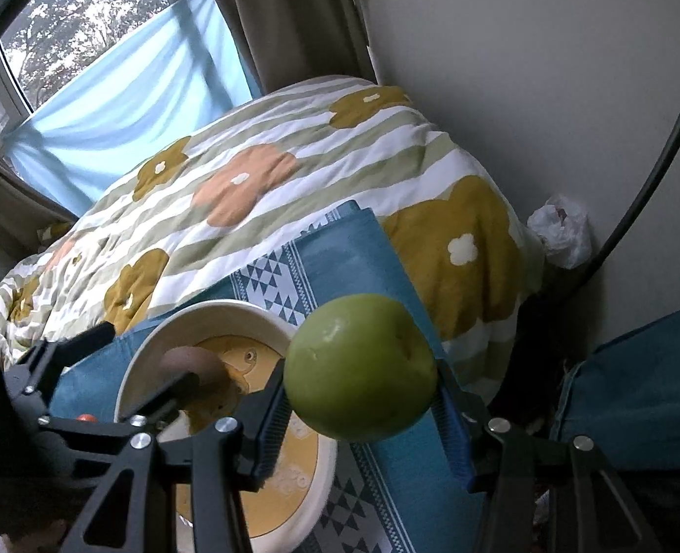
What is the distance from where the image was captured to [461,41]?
0.543m

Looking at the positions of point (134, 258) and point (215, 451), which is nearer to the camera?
point (215, 451)

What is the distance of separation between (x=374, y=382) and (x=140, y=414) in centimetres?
11.0

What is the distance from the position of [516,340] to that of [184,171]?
1.022 meters

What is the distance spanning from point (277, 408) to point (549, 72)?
674mm

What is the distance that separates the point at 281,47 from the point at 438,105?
685 mm

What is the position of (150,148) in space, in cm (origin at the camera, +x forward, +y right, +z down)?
(116.3, -93.7, -63.0)

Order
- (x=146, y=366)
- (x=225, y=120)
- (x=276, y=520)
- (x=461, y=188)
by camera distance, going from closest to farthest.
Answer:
(x=276, y=520) → (x=146, y=366) → (x=461, y=188) → (x=225, y=120)

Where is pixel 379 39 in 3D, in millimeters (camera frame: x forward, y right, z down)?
(882, 130, -914)

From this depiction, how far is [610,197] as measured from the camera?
1.260ft

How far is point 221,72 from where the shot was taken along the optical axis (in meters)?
1.067

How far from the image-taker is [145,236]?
686mm

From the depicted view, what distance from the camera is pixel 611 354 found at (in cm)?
28.8

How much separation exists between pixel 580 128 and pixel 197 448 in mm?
669

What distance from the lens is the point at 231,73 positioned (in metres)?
1.092

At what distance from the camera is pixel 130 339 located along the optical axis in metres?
0.270

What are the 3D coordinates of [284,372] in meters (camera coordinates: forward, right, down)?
(0.097, -0.019, 0.032)

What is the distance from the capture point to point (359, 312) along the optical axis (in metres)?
0.092

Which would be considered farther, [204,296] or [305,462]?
[204,296]

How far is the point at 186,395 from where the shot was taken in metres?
0.132

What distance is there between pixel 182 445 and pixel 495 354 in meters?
0.497

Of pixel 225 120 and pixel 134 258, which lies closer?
pixel 134 258

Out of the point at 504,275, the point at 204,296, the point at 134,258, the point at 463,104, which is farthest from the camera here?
the point at 463,104
